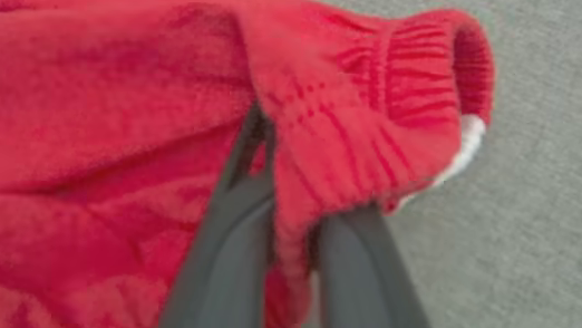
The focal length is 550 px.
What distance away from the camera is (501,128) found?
16.3cm

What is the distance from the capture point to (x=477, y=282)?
145mm

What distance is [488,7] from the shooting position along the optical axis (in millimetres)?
185

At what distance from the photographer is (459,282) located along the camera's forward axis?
0.14 meters

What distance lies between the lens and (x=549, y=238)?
15.0 centimetres
